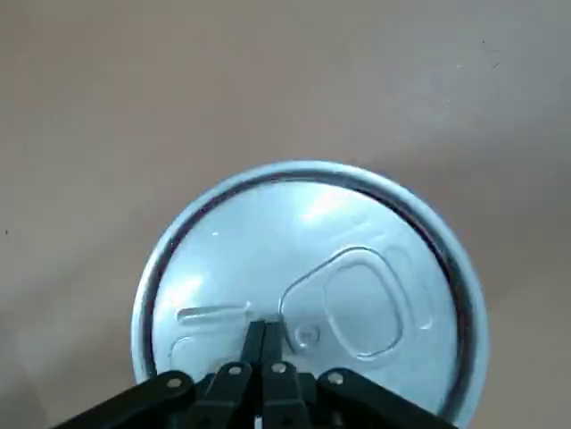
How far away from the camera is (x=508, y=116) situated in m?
0.34

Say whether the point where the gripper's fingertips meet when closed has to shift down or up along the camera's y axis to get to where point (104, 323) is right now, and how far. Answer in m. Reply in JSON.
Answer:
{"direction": "down", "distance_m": 0.061}

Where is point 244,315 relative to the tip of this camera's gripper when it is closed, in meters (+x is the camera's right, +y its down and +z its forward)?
(-0.011, -0.008, 0.008)

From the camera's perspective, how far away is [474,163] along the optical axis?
34.0cm

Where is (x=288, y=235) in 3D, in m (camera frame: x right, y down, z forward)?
(0.001, 0.009, 0.165)

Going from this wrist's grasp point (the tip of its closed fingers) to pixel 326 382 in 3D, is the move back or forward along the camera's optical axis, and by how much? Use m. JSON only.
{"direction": "back", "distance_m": 0.055}

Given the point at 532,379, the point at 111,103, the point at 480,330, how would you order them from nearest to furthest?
the point at 480,330 → the point at 532,379 → the point at 111,103

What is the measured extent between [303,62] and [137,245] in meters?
0.26

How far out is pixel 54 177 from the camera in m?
0.38

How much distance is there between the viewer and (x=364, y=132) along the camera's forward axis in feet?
1.15

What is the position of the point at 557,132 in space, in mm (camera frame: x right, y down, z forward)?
(264, -81, 334)

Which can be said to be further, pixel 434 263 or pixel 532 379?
pixel 532 379

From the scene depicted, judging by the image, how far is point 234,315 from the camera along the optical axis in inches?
6.44

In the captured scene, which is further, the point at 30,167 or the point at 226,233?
the point at 30,167

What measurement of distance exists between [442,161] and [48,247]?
0.42m

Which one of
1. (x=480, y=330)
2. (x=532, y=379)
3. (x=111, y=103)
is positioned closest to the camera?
(x=480, y=330)

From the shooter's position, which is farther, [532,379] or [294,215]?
[532,379]

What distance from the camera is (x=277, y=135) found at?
357mm

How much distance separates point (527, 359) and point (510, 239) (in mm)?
116

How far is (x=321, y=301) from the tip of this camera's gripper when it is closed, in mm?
30

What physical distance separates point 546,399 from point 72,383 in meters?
0.48

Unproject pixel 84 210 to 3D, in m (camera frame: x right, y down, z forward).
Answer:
(-0.219, -0.006, 0.372)

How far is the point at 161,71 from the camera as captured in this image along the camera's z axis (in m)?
0.37

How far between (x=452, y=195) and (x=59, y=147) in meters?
0.42

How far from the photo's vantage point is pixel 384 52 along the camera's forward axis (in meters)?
0.35

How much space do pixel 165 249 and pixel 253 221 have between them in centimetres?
4.4

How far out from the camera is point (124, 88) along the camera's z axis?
373 mm
